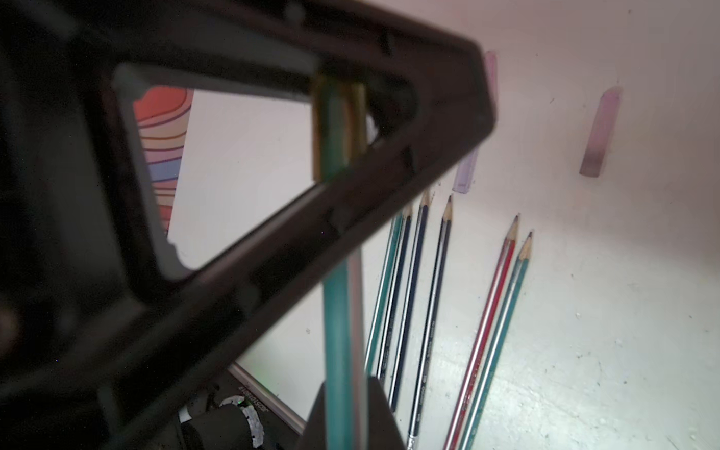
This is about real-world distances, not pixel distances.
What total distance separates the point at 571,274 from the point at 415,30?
207 mm

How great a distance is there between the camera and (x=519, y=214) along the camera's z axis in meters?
0.236

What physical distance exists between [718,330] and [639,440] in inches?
2.72

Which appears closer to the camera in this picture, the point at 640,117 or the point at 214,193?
the point at 640,117

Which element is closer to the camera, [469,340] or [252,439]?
[469,340]

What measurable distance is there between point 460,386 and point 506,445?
0.134 ft

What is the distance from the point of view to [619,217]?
20.6 centimetres

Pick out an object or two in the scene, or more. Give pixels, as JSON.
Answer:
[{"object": "green pencil", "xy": [337, 299]}]

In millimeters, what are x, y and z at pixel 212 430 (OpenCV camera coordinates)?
(-137, 177, 328)

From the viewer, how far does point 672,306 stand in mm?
193

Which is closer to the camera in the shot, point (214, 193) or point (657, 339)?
point (657, 339)

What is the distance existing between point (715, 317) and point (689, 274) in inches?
0.83

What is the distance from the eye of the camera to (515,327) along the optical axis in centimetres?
23.5

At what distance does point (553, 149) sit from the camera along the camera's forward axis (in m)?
0.227

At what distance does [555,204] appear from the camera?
0.225 metres

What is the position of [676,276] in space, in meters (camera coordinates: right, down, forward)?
(0.172, 0.025, 0.192)

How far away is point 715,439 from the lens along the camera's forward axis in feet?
0.598

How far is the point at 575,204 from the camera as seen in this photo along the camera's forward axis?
0.717 ft
